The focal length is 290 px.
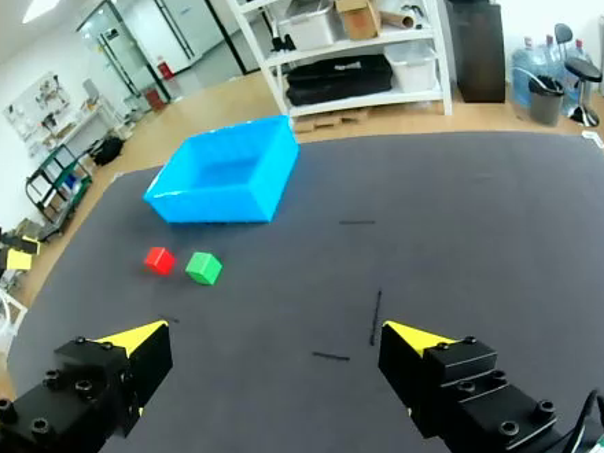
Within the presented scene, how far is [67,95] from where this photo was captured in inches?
124.94

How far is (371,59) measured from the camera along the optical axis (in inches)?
66.60

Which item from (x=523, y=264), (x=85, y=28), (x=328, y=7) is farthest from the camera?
(x=85, y=28)

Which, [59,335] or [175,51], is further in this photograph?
[175,51]

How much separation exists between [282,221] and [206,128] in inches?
100.38

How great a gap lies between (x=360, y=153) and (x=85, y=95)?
5.16 metres

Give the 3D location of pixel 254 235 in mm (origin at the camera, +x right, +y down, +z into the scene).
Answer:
(-65, 12, 397)

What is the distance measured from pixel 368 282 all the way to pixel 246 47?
376.7 centimetres

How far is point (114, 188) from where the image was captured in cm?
72.3

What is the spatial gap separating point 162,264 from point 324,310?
0.26 m

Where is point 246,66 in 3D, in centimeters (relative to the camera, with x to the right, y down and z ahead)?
(-69.4, -207.8, 331.6)

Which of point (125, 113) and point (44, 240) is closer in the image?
point (44, 240)

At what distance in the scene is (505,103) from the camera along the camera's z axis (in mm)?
1465

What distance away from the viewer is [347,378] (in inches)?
9.31

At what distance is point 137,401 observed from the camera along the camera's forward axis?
7.0 cm

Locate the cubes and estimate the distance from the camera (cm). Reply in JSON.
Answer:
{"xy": [159, 261], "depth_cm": 39.4}

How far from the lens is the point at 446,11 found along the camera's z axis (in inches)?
49.73

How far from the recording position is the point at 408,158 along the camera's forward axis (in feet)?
1.29
